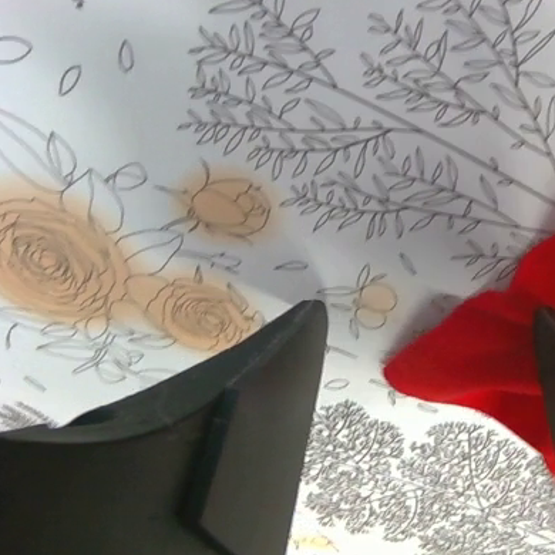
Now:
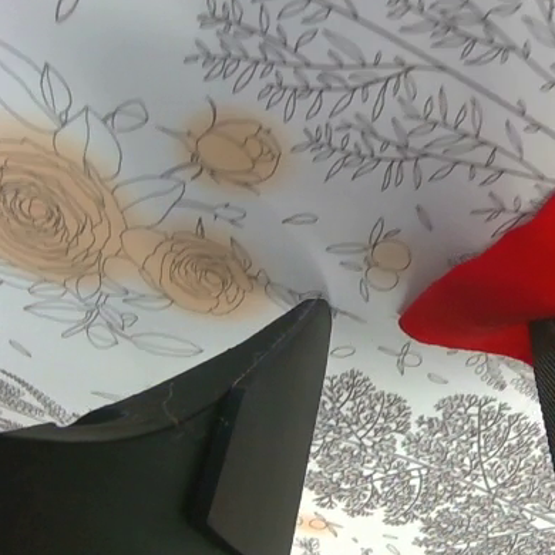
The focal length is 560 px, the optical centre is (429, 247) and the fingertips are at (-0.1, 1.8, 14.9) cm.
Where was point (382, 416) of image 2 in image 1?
[376, 442]
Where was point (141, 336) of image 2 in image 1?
[147, 372]
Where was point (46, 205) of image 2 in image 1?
[55, 256]
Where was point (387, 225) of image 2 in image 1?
[373, 270]
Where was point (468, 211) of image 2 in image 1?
[449, 257]
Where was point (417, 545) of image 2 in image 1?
out of view
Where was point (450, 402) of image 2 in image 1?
[441, 428]
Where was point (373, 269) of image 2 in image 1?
[362, 310]
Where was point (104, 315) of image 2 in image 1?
[112, 353]
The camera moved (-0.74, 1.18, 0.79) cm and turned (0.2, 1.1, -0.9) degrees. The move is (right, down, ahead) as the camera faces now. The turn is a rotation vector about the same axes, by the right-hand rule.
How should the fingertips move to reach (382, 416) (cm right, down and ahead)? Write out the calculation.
Same point in image 1: (376, 442)
Lens distortion: small
With the camera's turn undone = (376, 442) rotated by (-0.2, -1.1, 0.9) degrees = (362, 444)
Disparity in y = 444 - 416 = 28 px
Pixels from centre = 444 - 247 = 197 px
Depth = (focal length * move down - pixels from centre * move ahead) / disparity = (560 * 1.18 - 197 * 0.79) / 28 = (660.8 - 155.63) / 28 = 505.17 / 28 = 18.0 cm
Right of the camera = (x - centre x) * depth / focal length = (382 - 429) * 18.0 / 560 = -1.5 cm
Down from the camera = (y - centre y) * depth / focal length = (416 - 247) * 18.0 / 560 = 5.4 cm
Offset = (right, down, depth) - fingertips = (-1.5, 5.4, 18.0) - (-0.1, 1.8, 14.9) = (-1.4, 3.6, 3.1) cm
Would the fingertips close on that exact spot? no
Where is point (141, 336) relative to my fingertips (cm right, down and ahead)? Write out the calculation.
Same point in image 1: (147, 372)
Lens distortion: small
With the camera's turn undone = (147, 372) rotated by (-0.2, -1.1, 0.9) degrees = (131, 371)
Disparity in y = 371 - 336 = 35 px
Pixels from centre = 371 - 247 = 124 px
Depth = (focal length * move down - pixels from centre * move ahead) / disparity = (560 * 1.18 - 124 * 0.79) / 35 = (660.8 - 97.96) / 35 = 562.84 / 35 = 16.1 cm
Right of the camera = (x - centre x) * depth / focal length = (141 - 429) * 16.1 / 560 = -8.3 cm
Down from the camera = (y - centre y) * depth / focal length = (336 - 247) * 16.1 / 560 = 2.6 cm
Offset = (right, down, depth) - fingertips = (-8.3, 2.6, 16.1) - (-0.1, 1.8, 14.9) = (-8.2, 0.8, 1.2) cm
Would the fingertips close on that exact spot? no
